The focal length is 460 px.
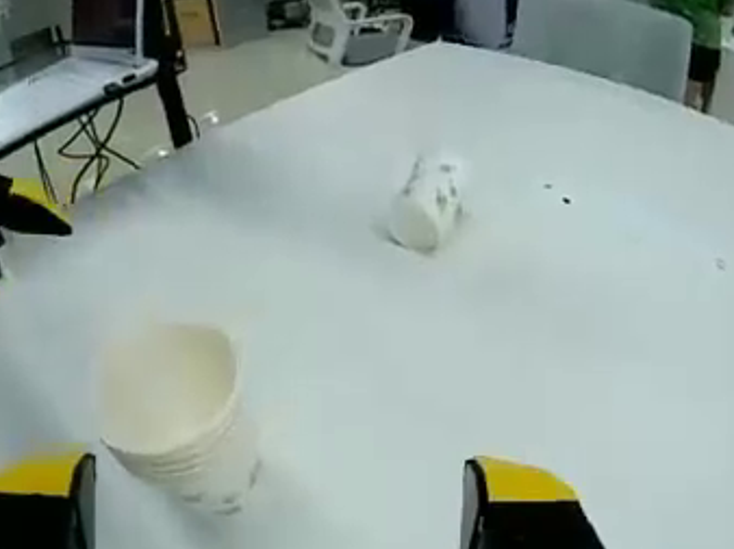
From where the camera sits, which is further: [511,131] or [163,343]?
[511,131]

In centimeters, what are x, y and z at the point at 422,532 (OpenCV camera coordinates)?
(3.8, 14.7, 23.2)

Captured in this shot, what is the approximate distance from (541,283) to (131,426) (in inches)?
13.36

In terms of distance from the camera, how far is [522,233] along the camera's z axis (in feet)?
1.456

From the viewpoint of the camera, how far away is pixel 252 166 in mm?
567

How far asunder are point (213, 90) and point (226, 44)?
1.595m

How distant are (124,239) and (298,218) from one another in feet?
0.646

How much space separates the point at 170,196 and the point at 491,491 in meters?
0.524

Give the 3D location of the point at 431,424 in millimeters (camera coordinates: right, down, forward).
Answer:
(45, 98, 289)

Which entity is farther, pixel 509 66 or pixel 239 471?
pixel 509 66

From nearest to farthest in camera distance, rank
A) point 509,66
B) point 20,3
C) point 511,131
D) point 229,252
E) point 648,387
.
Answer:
1. point 648,387
2. point 229,252
3. point 511,131
4. point 509,66
5. point 20,3

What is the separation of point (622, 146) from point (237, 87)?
121.52 inches

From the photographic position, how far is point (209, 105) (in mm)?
2872

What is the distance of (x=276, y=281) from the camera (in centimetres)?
39.8

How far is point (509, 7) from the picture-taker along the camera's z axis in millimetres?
3461

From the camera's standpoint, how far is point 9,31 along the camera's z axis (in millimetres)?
3629

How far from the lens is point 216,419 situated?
0.174 metres

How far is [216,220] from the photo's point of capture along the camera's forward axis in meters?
0.474

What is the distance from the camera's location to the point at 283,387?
311 millimetres

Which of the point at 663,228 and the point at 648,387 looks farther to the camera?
the point at 663,228

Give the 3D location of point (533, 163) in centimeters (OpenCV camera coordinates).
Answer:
(22.0, -13.7, 55.4)

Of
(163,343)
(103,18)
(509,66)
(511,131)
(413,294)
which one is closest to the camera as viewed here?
(163,343)

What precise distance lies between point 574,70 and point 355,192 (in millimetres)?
742
